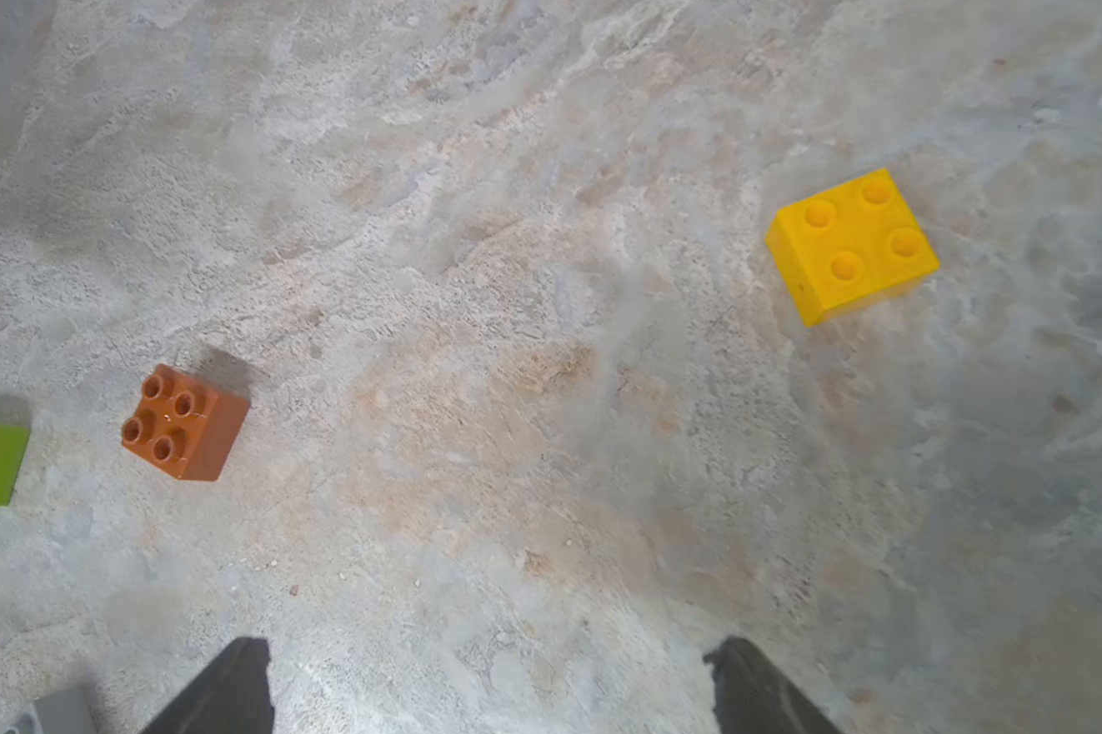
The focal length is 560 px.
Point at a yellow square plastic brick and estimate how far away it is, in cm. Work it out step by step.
Position in the image: (846, 240)
Opposite edges: (828, 190), (873, 302)
Size in the image = sqrt((873 - 828)**2 + (302 - 190)**2) = 121 px
True size ~ 3.3 cm
Distance = focal length * true size / size in the image = 560 * 3.3 / 121 = 15.3 cm
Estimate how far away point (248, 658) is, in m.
0.084
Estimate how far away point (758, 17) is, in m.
0.207
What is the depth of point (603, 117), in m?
0.214
